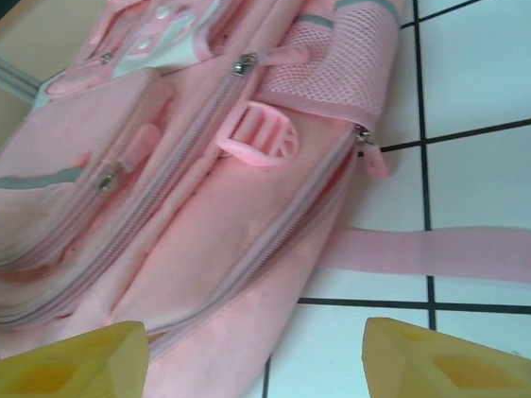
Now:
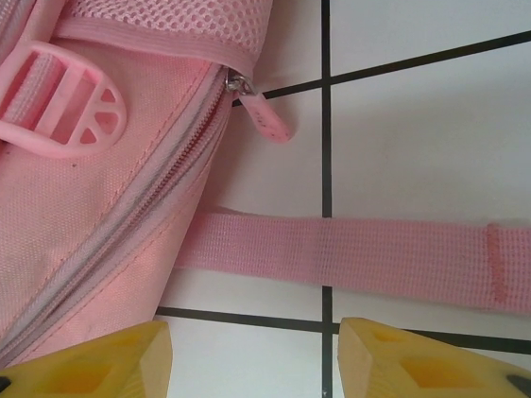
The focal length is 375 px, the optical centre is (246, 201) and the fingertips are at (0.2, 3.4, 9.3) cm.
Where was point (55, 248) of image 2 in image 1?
[252, 225]
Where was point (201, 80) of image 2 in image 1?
[343, 131]
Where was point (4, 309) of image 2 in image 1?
[218, 265]
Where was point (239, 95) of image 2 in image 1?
[363, 146]
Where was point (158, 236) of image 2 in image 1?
[311, 237]
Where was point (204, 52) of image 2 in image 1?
[347, 115]
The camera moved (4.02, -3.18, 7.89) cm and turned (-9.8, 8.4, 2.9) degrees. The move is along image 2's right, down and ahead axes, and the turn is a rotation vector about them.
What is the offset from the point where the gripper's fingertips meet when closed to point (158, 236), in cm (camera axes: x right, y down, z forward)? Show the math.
Match in image 1: (311, 237)
Lens distortion: small
With the camera's turn undone = (311, 237) rotated by (9.8, -8.4, -2.9) degrees = (255, 171)
Disparity in x = 255 - 158 = 97 px
Pixels from centre = 255 - 246 = 9 px
Depth = (focal length * move right - pixels from centre * move ahead) / disparity = (375 * 4.02 - 9 * 7.89) / 97 = (1507.5 - 71.01) / 97 = 1436.49 / 97 = 14.8 cm
Right of the camera = (x - centre x) * depth / focal length = (158 - 246) * 14.8 / 375 = -3.5 cm
Down from the camera = (y - centre y) * depth / focal length = (236 - 201) * 14.8 / 375 = 1.4 cm
From the fingertips = (right, down, depth) - fingertips = (-3.5, 1.4, 14.8) - (0.2, 3.4, 9.3) = (-3.7, -2.0, 5.5) cm
Between the fingers? no
